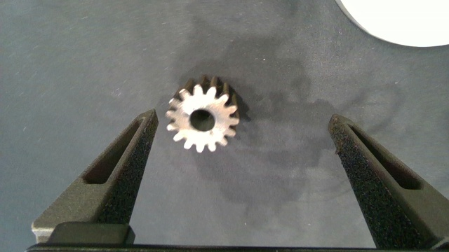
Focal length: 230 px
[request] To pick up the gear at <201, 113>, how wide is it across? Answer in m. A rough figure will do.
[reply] 0.04 meters
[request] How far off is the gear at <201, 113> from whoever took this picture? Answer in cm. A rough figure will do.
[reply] 14 centimeters
